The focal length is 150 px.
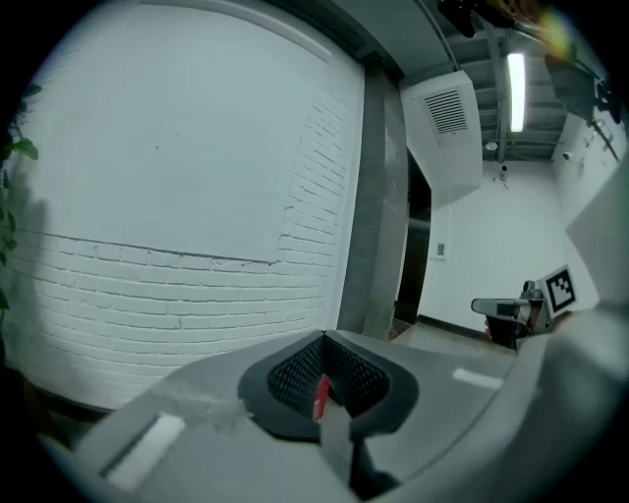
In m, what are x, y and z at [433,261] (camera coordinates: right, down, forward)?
(2.066, 0.158, 2.223)

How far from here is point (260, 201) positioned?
59.2cm

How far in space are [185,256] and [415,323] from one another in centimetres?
309.7

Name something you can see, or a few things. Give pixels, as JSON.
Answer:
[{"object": "box", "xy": [321, 398]}]

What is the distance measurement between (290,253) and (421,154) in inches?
91.32

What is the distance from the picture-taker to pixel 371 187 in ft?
2.694

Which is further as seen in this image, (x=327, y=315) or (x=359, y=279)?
(x=327, y=315)

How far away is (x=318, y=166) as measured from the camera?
0.755m

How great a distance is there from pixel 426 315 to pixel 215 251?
10.197ft

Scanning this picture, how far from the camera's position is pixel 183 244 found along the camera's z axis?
0.430m

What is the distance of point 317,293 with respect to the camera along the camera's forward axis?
2.733 ft

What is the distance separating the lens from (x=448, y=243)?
2.061 m

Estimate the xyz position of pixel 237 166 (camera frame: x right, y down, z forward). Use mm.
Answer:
(-323, -352, 512)

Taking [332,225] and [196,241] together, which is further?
[332,225]

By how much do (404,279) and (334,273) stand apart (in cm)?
214.7

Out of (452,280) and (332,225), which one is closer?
(332,225)

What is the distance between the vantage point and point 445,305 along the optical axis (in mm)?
1980

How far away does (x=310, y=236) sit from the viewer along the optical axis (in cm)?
76.7
